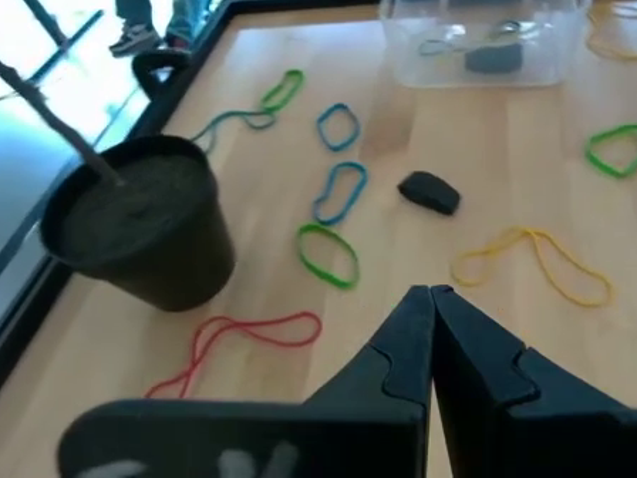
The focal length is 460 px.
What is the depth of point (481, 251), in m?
0.360
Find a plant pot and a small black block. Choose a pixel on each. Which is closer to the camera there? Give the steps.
Plant pot: pixel (138, 235), depth ≈ 31.1 cm
Small black block: pixel (427, 191), depth ≈ 38.5 cm
Comparison: 31.1 < 38.5
Closer to the camera: plant pot
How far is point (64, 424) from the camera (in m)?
0.322
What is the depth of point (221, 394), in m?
0.319
